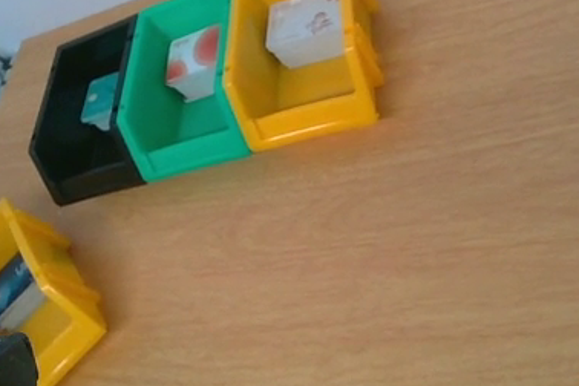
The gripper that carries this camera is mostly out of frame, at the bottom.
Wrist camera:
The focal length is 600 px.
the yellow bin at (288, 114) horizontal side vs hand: Left
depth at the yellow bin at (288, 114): 50.7 centimetres
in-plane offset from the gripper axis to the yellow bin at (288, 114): Left 1.9 centimetres, then down 11.7 centimetres
